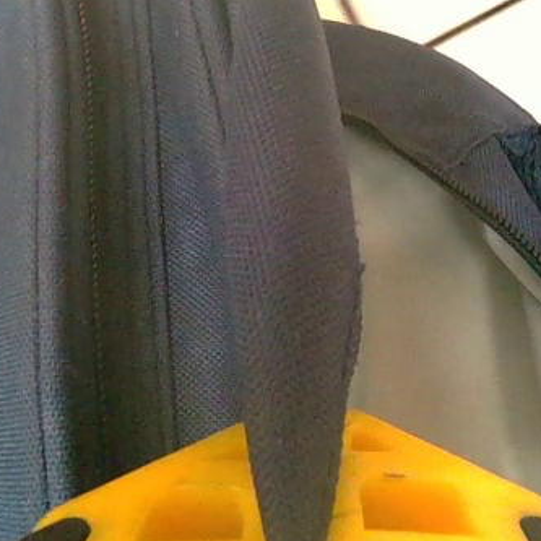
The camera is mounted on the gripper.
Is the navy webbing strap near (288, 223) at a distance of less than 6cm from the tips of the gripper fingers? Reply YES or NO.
YES
